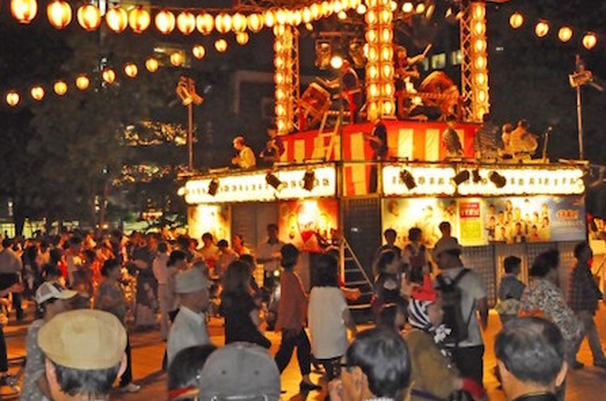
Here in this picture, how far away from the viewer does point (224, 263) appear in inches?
653

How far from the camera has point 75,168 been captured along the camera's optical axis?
30.5 meters

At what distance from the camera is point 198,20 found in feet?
59.8

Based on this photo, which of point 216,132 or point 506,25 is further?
point 216,132

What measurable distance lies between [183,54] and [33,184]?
13793 millimetres

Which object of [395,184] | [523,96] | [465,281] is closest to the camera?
[465,281]

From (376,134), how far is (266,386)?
1739 cm

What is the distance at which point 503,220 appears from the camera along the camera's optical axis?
20.1 meters

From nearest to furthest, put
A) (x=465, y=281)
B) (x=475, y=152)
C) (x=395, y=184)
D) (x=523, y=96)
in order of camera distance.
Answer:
1. (x=465, y=281)
2. (x=395, y=184)
3. (x=475, y=152)
4. (x=523, y=96)

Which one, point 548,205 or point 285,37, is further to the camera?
point 285,37

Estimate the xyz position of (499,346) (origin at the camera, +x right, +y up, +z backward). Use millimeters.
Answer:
(700, -518, -3153)

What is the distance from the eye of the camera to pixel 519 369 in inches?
120

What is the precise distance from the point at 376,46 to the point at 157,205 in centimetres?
1612

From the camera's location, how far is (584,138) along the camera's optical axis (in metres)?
31.2

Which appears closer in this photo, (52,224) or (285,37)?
(285,37)

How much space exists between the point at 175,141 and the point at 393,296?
28254 mm

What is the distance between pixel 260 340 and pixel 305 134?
1617 centimetres

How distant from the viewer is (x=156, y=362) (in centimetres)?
1322

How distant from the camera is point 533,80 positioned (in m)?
31.8

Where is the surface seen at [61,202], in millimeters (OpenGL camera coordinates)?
(-8678, -70, -31999)

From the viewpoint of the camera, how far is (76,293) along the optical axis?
680 centimetres

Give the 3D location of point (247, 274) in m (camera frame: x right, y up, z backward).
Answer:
(-0.54, -0.72, -8.66)

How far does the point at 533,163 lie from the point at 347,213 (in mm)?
4978
